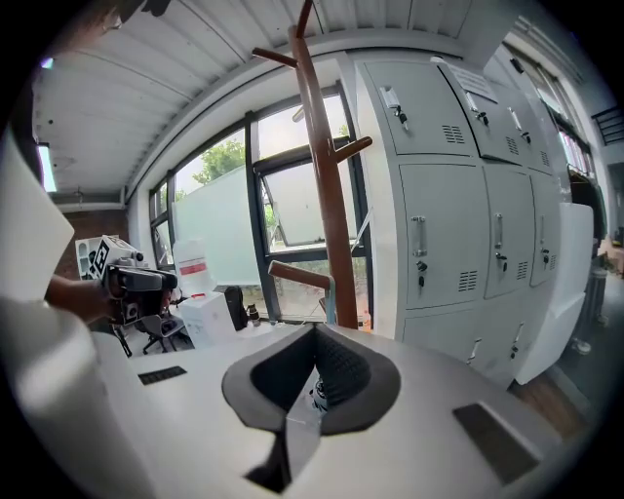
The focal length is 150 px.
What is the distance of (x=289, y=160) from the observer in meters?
1.14

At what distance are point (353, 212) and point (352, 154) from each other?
116.4 centimetres

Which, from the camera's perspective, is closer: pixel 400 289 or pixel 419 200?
pixel 419 200

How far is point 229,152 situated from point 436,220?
1968 millimetres

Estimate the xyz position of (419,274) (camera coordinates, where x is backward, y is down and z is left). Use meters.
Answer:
(-0.366, 0.067, -0.308)

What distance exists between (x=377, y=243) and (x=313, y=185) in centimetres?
85.6

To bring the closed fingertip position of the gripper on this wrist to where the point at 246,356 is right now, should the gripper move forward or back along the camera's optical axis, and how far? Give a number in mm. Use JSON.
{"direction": "back", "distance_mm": 51}

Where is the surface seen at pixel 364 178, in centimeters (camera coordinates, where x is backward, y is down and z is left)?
(-97.5, -52.6, -37.5)

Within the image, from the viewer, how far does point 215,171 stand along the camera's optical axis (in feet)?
4.81

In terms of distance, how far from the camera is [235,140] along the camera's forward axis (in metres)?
1.33

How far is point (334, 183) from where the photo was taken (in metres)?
0.18

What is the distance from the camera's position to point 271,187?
1364 mm

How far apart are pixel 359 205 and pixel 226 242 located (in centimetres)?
140.9

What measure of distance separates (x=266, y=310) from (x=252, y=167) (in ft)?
4.84

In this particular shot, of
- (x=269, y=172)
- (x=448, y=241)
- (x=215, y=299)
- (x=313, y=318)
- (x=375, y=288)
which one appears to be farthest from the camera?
(x=313, y=318)

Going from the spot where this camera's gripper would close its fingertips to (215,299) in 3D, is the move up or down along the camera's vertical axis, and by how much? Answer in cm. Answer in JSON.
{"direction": "down", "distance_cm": 34.2}

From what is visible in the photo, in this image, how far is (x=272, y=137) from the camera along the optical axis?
4.164ft

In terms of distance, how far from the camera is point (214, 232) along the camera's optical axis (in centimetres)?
153.9

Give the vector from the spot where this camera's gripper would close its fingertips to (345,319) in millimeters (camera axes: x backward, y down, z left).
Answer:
(-97, 47, -56)

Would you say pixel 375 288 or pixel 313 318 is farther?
pixel 313 318

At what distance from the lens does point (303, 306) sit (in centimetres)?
144.6

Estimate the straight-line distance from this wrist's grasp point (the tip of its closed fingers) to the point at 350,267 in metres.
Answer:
0.11

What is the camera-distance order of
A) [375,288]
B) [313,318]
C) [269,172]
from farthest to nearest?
[313,318] > [269,172] > [375,288]

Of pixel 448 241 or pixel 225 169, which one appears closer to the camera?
pixel 448 241

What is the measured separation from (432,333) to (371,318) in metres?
0.80

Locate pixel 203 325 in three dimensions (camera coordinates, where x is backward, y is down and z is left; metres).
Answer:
(-0.898, 0.562, 0.829)

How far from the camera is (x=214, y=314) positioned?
3.300ft
